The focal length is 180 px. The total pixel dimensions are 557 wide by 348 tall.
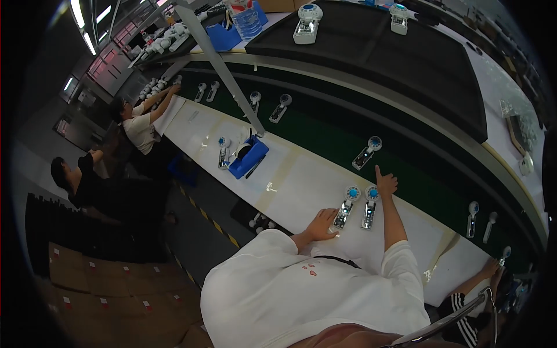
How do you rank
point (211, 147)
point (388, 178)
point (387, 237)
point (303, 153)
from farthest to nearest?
point (211, 147), point (303, 153), point (388, 178), point (387, 237)

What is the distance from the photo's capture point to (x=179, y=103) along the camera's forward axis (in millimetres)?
1144

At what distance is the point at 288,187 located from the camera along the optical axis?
30.02 inches

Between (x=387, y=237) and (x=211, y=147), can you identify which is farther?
(x=211, y=147)

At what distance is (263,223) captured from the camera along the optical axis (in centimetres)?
138.4

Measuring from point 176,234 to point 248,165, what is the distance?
1517 millimetres

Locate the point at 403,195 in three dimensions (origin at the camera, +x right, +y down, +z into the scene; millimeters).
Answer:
(487, 99, 615)

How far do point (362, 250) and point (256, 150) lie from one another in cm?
59.6

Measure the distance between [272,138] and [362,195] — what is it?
0.486 meters

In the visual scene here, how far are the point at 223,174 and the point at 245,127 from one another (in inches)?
10.63

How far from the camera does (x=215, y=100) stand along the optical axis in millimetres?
1065

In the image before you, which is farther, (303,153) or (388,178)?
(303,153)

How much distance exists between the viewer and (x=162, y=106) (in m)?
1.109

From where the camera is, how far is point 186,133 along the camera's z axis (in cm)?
103.3

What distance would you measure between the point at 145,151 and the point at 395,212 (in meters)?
1.662

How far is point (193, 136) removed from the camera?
100.7 centimetres

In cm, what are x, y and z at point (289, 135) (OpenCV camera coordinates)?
(2.1, -16.7, 82.9)

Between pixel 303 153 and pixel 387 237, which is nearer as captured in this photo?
pixel 387 237

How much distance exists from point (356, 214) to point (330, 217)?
0.346 feet

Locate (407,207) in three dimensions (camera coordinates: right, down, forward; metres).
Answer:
(0.491, 0.143, 0.580)

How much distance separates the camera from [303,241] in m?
0.631

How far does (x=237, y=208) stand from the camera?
1482mm

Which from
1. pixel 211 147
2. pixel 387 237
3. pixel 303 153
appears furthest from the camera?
pixel 211 147
